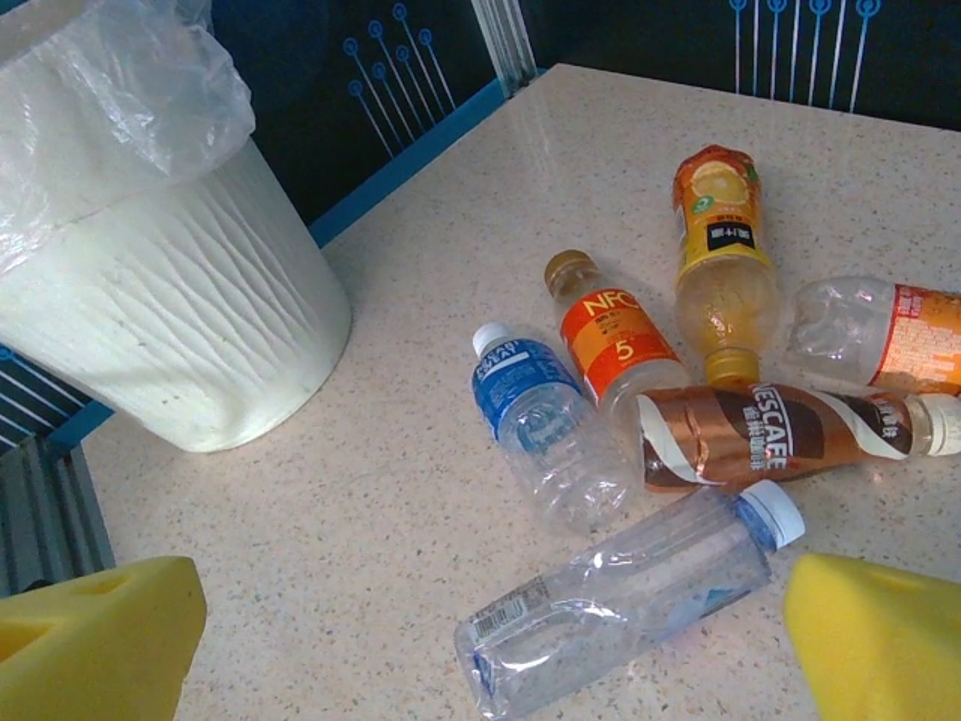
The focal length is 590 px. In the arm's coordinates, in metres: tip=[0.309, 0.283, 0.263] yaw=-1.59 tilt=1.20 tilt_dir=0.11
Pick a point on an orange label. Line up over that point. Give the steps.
Orange label: pixel (927, 343)
Spot straight below the gripper: below the picture
Error right in the picture ≈ 0.177 m
Error up in the picture ≈ 0.172 m
Picture right, in the arm's axes = (cos(yaw), sin(yaw)) = (cos(-1.59), sin(-1.59)) = (-0.019, -1.000)
Picture up, in the arm's axes = (-sin(yaw), cos(yaw)) = (1.000, -0.019)
Move = error right × picture right + error up × picture up = 0.177 × (-0.019, -1.000) + 0.172 × (1.000, -0.019) = (0.169, -0.180) m
New position = tip + move = (0.309, 0.283) + (0.169, -0.180) = (0.478, 0.103) m
Distance to move = √(0.169² + (-0.180)²) = 0.247 m
Lined up already (within 0.02 m)? 0.247 ≥ 0.02, so no
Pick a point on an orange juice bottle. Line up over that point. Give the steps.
Orange juice bottle: pixel (721, 241)
Spot straight below the gripper: below the picture
Error right in the picture ≈ 0.101 m
Error up in the picture ≈ 0.275 m
Picture right, in the arm's axes = (cos(yaw), sin(yaw)) = (cos(-1.59), sin(-1.59)) = (-0.019, -1.000)
Picture up, in the arm's axes = (-sin(yaw), cos(yaw)) = (1.000, -0.019)
Move = error right × picture right + error up × picture up = 0.101 × (-0.019, -1.000) + 0.275 × (1.000, -0.019) = (0.273, -0.106) m
New position = tip + move = (0.309, 0.283) + (0.273, -0.106) = (0.582, 0.177) m
Distance to move = √(0.273² + (-0.106)²) = 0.293 m
Lined up already (within 0.02 m)? 0.293 ≥ 0.02, so no
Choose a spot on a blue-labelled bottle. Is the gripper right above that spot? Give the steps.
Blue-labelled bottle: pixel (526, 398)
Spot straight below the gripper: below the picture
Error right in the picture ≈ -0.036 m
Error up in the picture ≈ 0.183 m
Picture right, in the arm's axes = (cos(yaw), sin(yaw)) = (cos(-1.59), sin(-1.59)) = (-0.019, -1.000)
Picture up, in the arm's axes = (-sin(yaw), cos(yaw)) = (1.000, -0.019)
Move = error right × picture right + error up × picture up = -0.036 × (-0.019, -1.000) + 0.183 × (1.000, -0.019) = (0.184, 0.033) m
New position = tip + move = (0.309, 0.283) + (0.184, 0.033) = (0.493, 0.316) m
Distance to move = √(0.184² + 0.033²) = 0.187 m
Lined up (within 0.02 m)? 0.187 ≥ 0.02, so no
